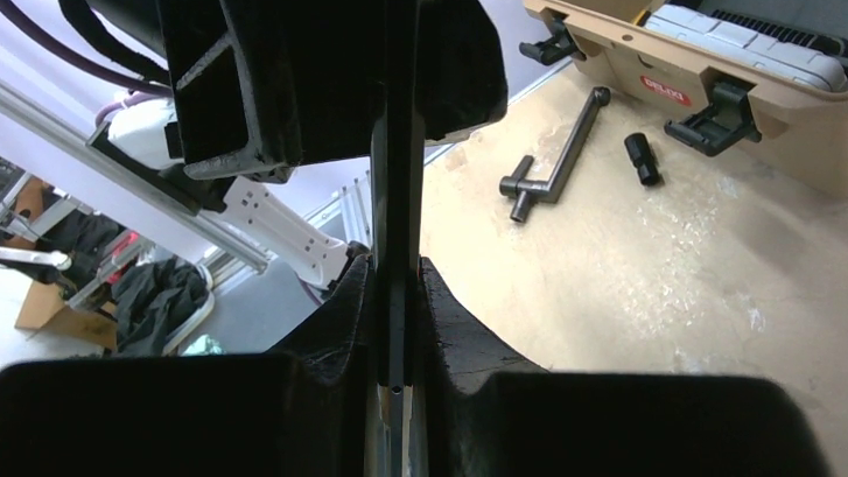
width (the cloth located at (x=159, y=293)) ... 6.6 in
